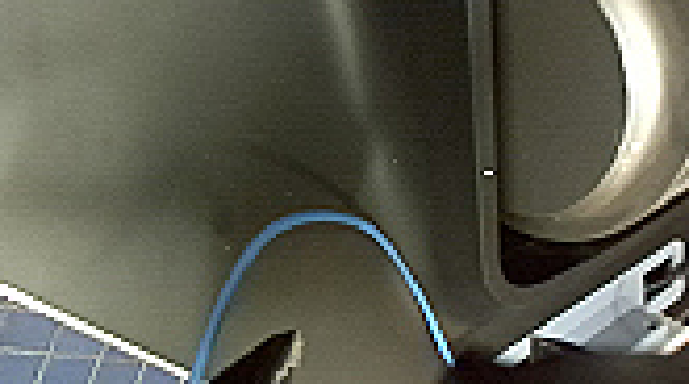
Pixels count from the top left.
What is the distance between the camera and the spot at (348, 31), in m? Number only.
0.151
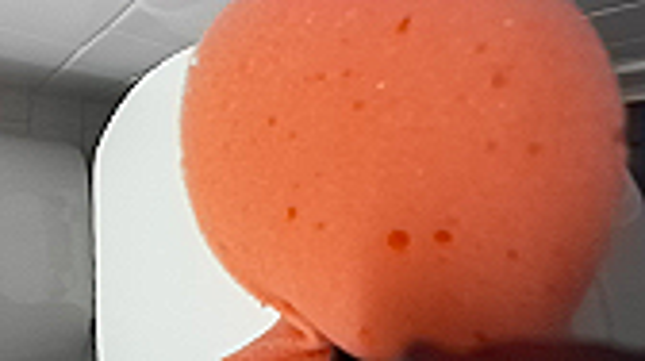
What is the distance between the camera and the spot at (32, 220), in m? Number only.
0.404
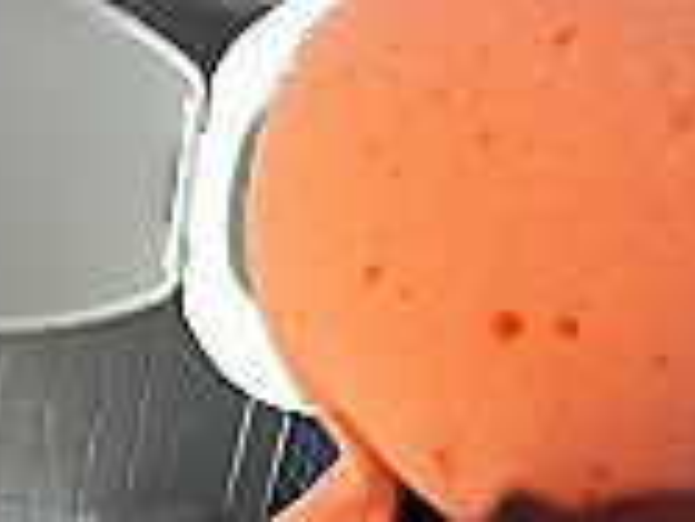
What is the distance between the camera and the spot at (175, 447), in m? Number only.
1.018
